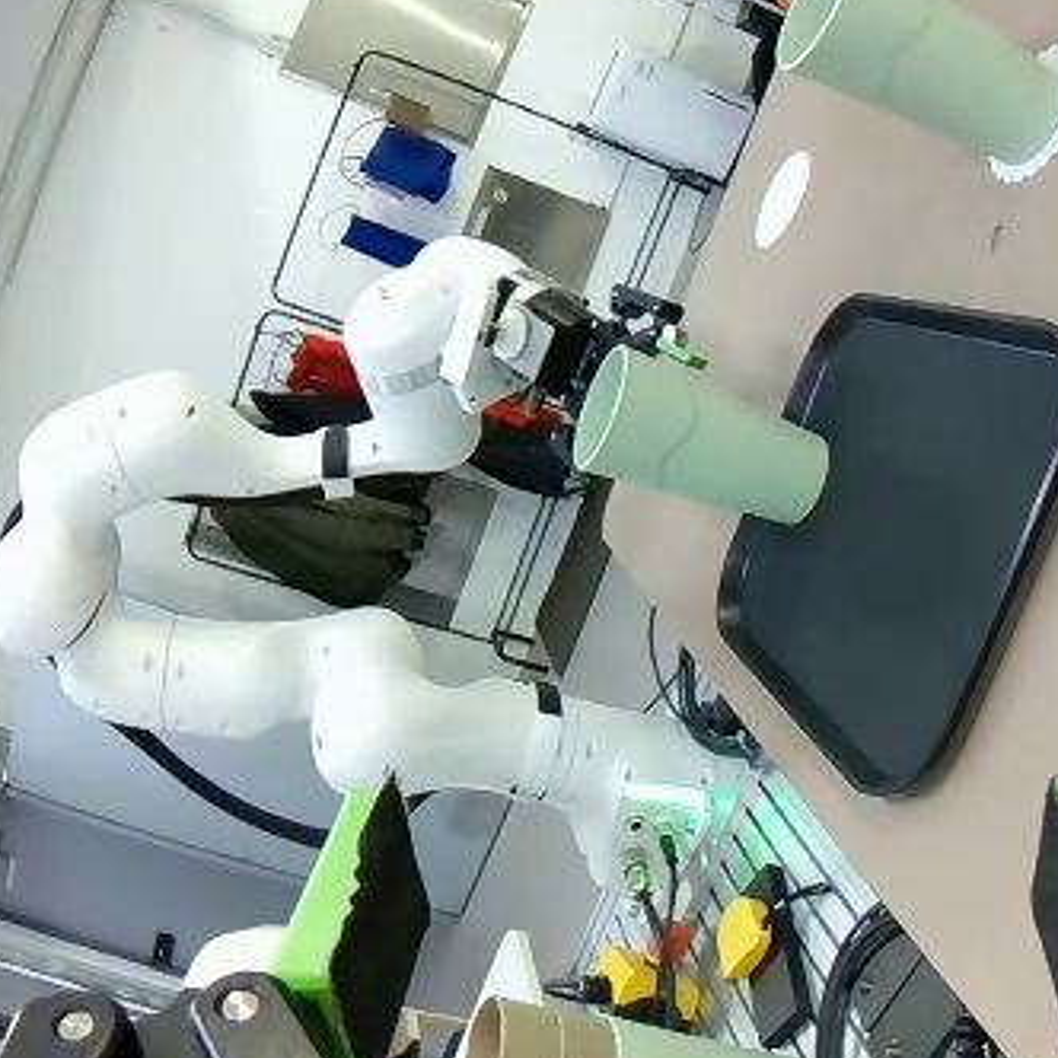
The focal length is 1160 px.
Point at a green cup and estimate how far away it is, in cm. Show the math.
Position in the image: (664, 428)
Opposite edges: (586, 404), (826, 470)
Apparent span = sqrt((826 - 586)^2 + (470 - 404)^2) = 249 px
Real span: about 16.7 cm
Distance from the camera = focal length * real span / apparent span = 1160 * 16.7 / 249 = 77.8 cm
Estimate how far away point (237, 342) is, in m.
4.149
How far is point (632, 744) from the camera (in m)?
1.079
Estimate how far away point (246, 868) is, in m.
4.248
